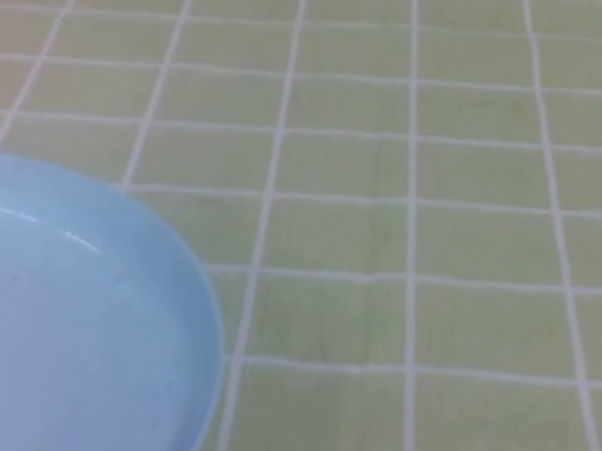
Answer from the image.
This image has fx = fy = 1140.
- So is the spot at (375, 115) further from the camera than 200 mm, would you say? Yes or no?
- yes
- Which has more distance from the camera: the spot at (187, 341) or the spot at (207, 147)?
- the spot at (207, 147)
- From this vantage point, how far off is the spot at (343, 374), in mm?
- 335 mm
